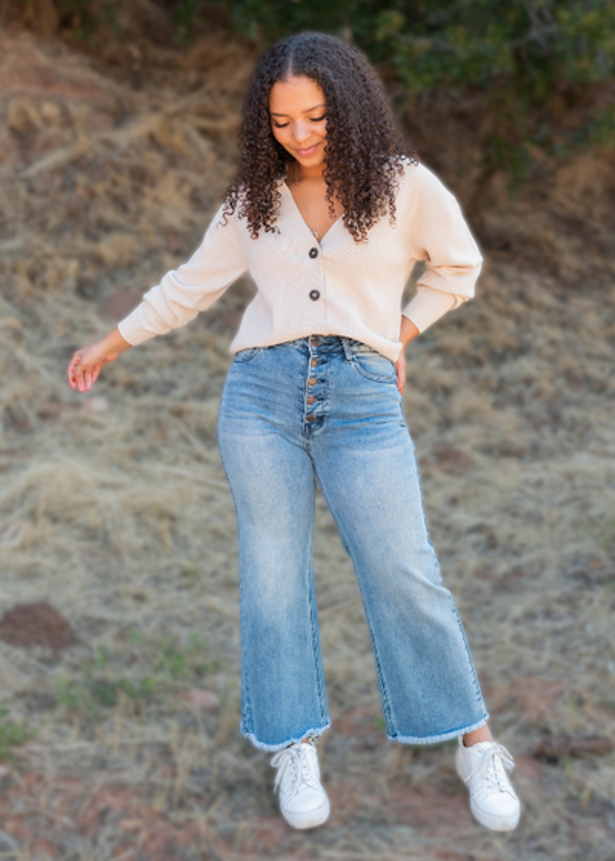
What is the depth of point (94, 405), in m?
5.359
